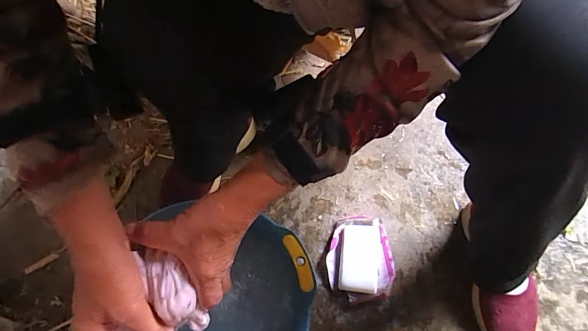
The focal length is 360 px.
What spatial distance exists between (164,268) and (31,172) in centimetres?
13.1

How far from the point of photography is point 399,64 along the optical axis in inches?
10.49

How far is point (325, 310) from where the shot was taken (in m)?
0.591

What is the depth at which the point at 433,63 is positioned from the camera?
256 millimetres

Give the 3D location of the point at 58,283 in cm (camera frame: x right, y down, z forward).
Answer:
(-40.0, 20.1, 64.6)

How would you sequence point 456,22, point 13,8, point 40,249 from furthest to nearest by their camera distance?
point 40,249
point 13,8
point 456,22

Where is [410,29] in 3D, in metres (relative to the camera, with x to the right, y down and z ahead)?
(0.085, -0.099, 0.263)

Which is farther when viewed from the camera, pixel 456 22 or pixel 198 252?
pixel 198 252

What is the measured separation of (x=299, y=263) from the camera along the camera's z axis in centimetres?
52.3

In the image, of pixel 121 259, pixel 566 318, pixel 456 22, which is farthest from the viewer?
pixel 566 318

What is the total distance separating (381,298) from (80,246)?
0.440 m

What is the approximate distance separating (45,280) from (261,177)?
1.821ft

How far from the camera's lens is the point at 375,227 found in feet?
2.085

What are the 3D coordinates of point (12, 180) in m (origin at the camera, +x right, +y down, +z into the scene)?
(-0.545, 0.029, 0.743)

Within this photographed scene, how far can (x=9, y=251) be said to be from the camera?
677mm

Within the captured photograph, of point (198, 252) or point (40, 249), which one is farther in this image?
point (40, 249)

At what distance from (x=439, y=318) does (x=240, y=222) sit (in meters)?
0.432

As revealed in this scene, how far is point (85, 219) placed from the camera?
311 mm

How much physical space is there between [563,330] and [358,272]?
0.336 m

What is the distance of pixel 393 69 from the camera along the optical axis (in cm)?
26.8

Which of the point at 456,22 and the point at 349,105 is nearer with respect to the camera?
the point at 456,22

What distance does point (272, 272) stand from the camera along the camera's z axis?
55.4 centimetres

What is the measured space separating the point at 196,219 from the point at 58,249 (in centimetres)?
49.7
